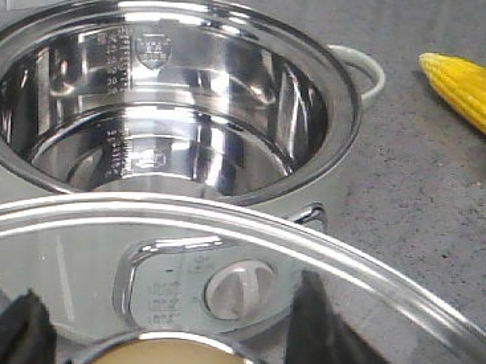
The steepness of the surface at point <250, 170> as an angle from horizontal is 53 deg.
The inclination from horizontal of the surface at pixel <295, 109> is 81 deg.
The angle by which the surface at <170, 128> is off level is 56 deg.
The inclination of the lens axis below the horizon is 39 deg.
